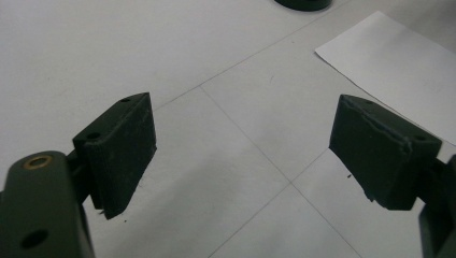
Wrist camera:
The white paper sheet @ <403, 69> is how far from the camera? Approx. 7.7 in
